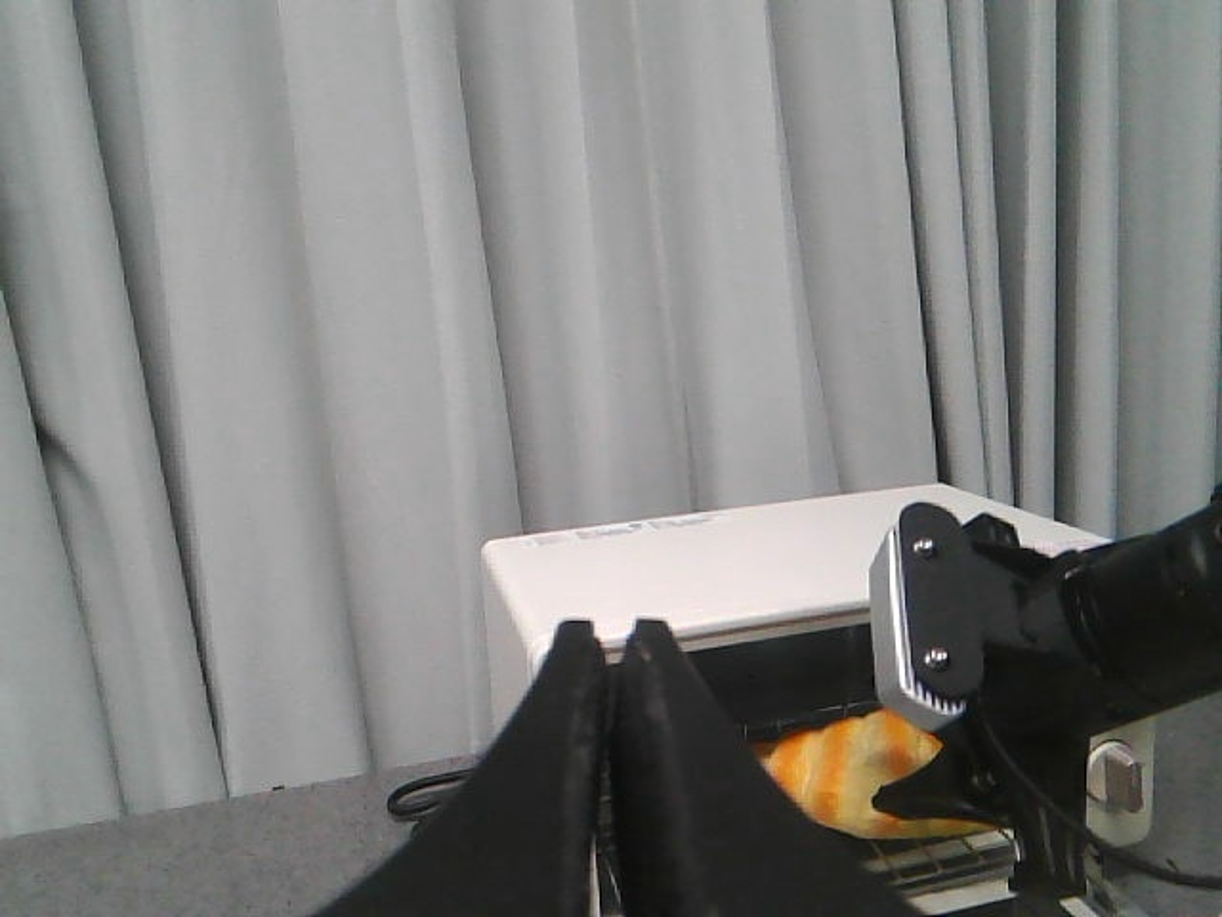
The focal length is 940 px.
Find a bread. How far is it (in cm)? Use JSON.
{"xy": [833, 768], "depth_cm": 49.1}
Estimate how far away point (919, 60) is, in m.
0.796
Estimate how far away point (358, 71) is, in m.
0.688
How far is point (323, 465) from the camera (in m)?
0.717
